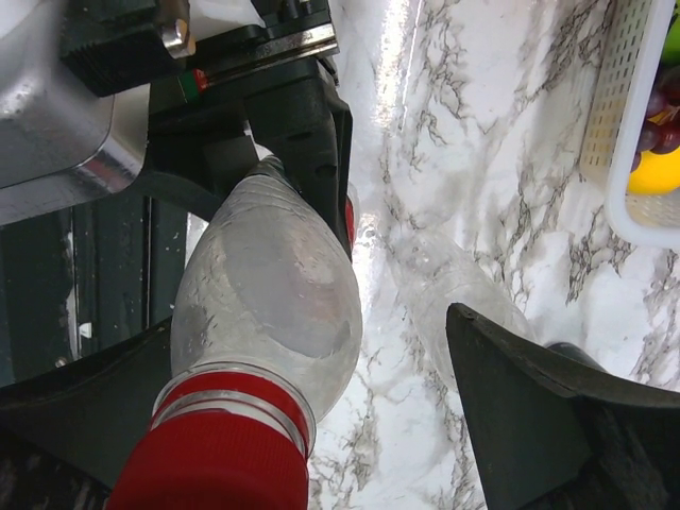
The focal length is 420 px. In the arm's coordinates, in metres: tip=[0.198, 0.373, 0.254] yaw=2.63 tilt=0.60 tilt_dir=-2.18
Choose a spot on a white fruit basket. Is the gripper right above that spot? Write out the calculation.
White fruit basket: at (645, 220)
Spot straight below the gripper: (325, 312)
Error right in the picture ≈ 0.236 m
Error up in the picture ≈ 0.002 m
Picture right, in the arm's axes = (cos(yaw), sin(yaw)) = (cos(2.63), sin(2.63)) = (-0.872, 0.490)
Picture up, in the arm's axes = (-sin(yaw), cos(yaw)) = (-0.490, -0.872)
Move = error right * picture right + error up * picture up = 0.236 * (-0.872, 0.490) + 0.002 * (-0.490, -0.872) = (-0.207, 0.114) m
Target = tip + move = (0.198, 0.373) + (-0.207, 0.114) = (-0.009, 0.487) m
Length of the move = sqrt((-0.207)^2 + 0.114^2) = 0.236 m
Lined up (within 0.02 m)? 0.236 >= 0.02, so no
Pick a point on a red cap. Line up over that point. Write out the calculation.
Red cap: at (204, 459)
Spot straight below the gripper: (325, 312)
Error right in the picture ≈ -0.021 m
Error up in the picture ≈ 0.012 m, after correcting for the viewing angle (in raw pixels, the point is below the landing spot)
Picture right, in the arm's axes = (cos(yaw), sin(yaw)) = (cos(2.63), sin(2.63)) = (-0.872, 0.490)
Picture up, in the arm's axes = (-sin(yaw), cos(yaw)) = (-0.490, -0.872)
Move = error right * picture right + error up * picture up = -0.021 * (-0.872, 0.490) + 0.012 * (-0.490, -0.872) = (0.012, -0.021) m
Target = tip + move = (0.198, 0.373) + (0.012, -0.021) = (0.210, 0.352) m
Length of the move = sqrt(0.012^2 + (-0.021)^2) = 0.024 m
Already lined up (within 0.02 m)? 0.024 >= 0.02, so no
